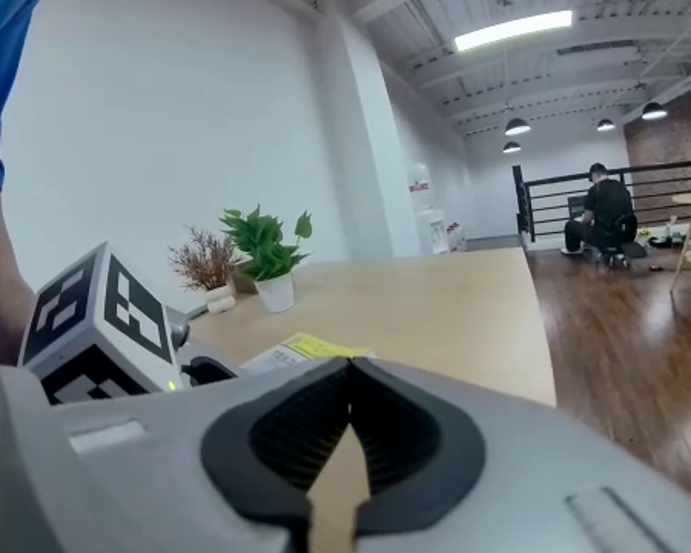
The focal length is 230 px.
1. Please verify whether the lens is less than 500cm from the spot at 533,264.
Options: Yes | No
Yes
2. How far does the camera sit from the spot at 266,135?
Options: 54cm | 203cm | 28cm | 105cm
105cm
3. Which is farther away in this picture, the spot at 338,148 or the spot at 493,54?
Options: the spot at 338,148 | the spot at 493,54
the spot at 493,54
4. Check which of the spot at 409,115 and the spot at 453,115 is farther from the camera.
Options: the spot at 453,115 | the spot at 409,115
the spot at 453,115
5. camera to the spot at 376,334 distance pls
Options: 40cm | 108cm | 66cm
40cm
